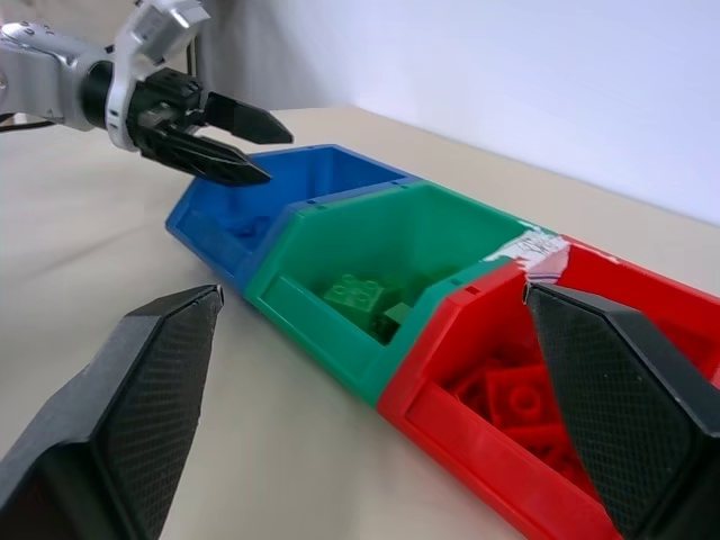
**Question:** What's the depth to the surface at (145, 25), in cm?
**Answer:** 27.9 cm

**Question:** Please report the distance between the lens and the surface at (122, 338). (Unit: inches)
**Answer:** 2.8 in

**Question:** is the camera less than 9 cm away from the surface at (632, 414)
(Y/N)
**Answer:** Y

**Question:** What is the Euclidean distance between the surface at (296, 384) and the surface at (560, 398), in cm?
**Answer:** 19.7 cm

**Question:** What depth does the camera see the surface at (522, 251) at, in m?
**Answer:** 0.272 m

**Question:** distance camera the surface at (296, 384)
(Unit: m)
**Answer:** 0.264 m

